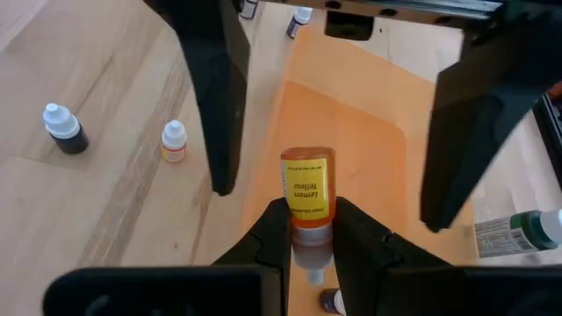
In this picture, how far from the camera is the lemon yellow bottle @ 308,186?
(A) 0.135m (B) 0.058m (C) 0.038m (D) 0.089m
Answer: (D) 0.089m
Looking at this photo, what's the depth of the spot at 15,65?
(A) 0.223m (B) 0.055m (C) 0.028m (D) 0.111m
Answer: (A) 0.223m
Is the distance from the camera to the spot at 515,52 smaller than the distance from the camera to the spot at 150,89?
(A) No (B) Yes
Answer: (B) Yes
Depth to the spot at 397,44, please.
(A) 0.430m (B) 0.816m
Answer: (A) 0.430m
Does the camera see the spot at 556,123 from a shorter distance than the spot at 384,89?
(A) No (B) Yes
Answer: (A) No
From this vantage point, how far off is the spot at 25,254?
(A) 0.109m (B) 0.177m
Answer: (B) 0.177m
